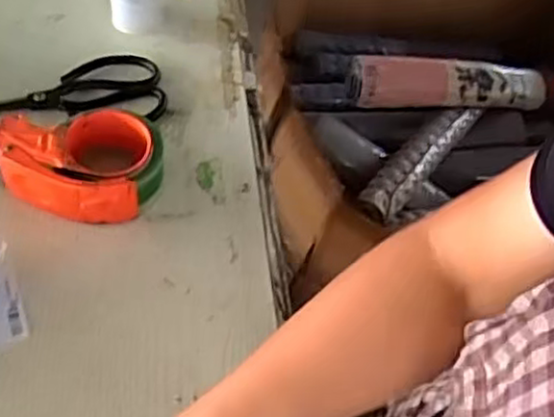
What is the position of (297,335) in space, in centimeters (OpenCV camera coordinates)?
(1.2, 7.5, 43.0)

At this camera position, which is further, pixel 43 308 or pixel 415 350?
pixel 43 308

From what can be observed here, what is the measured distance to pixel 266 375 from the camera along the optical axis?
0.422 m

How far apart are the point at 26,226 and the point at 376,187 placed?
0.636 meters

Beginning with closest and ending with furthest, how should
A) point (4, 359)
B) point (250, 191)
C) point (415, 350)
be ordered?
point (415, 350) → point (4, 359) → point (250, 191)

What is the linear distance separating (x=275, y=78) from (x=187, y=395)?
725 mm

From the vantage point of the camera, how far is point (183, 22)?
0.811 meters

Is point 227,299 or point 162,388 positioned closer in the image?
point 162,388

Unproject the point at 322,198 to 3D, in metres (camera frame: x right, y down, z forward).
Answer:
(0.066, -0.014, 1.069)

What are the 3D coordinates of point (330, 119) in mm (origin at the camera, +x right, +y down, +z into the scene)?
(88, -148, 1223)

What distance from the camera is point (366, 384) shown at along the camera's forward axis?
1.400 feet

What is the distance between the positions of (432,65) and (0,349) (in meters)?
0.852

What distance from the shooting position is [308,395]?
1.389 feet

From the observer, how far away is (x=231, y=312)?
0.614 meters

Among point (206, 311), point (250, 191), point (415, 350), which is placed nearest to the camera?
point (415, 350)

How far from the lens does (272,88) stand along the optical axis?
3.948ft

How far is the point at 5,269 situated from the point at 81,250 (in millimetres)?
65

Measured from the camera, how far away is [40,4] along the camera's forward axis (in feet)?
2.622

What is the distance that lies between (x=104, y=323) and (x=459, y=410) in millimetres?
333

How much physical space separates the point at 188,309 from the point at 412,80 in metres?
0.715

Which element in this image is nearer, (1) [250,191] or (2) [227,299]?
(2) [227,299]

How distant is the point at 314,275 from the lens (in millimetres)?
1161

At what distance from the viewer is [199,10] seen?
0.824 metres
